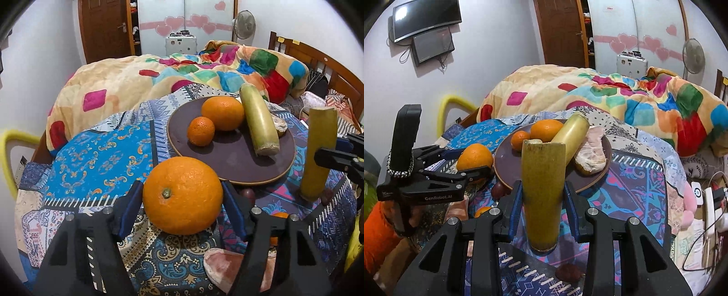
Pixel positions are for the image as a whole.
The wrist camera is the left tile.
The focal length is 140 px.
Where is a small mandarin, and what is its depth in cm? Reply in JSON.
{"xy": [201, 130], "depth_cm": 16.2}
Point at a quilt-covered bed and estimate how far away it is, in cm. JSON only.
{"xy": [159, 77], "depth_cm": 41.2}
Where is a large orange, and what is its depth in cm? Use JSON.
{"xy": [182, 195], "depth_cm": 8.7}
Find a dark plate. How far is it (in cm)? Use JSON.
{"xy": [227, 157], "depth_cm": 16.9}
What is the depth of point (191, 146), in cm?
17.8
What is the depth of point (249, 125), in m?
0.170
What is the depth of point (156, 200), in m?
0.091
